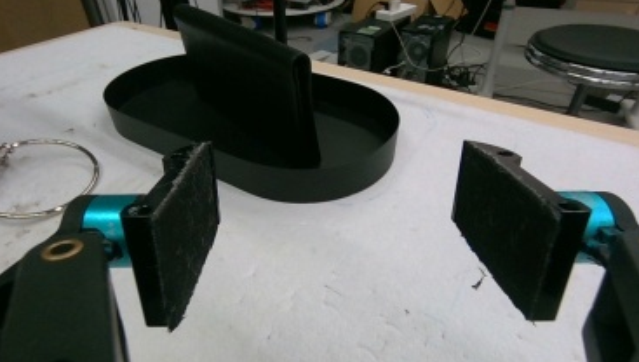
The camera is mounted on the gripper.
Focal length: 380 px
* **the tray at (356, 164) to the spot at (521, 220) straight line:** 17.5cm
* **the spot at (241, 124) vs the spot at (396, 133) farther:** The spot at (241, 124)
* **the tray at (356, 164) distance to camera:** 25.9cm
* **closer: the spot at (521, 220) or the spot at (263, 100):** The spot at (521, 220)
